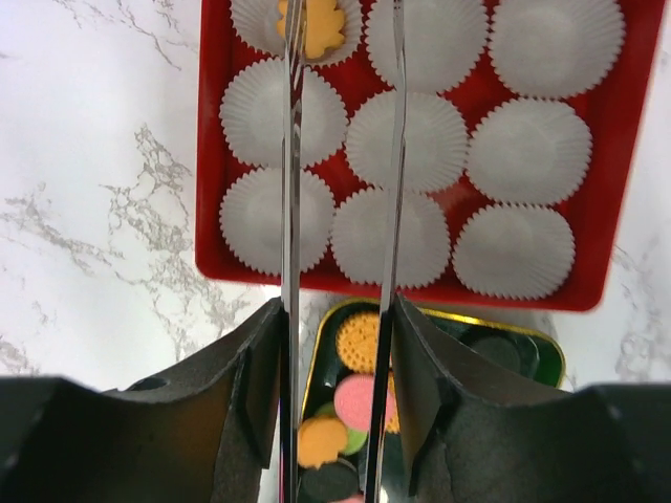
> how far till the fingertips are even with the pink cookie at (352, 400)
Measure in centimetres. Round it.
3 cm or so.
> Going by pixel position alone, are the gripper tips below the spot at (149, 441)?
No.
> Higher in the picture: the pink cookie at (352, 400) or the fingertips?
The fingertips are higher in the picture.
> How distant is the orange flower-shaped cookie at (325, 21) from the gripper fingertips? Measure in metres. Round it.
The orange flower-shaped cookie at (325, 21) is 0.20 m away.
